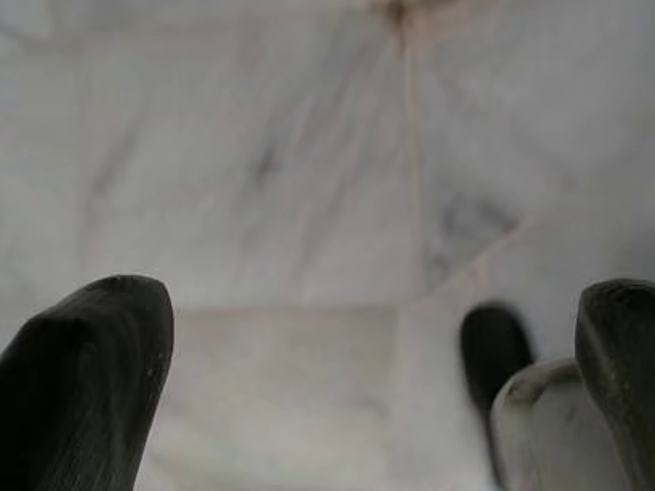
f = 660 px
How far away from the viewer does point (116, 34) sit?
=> Approx. 0.789 metres
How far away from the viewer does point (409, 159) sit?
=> Approx. 0.679 metres
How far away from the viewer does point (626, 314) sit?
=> Approx. 0.088 metres
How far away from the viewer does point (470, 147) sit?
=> Approx. 0.670 metres
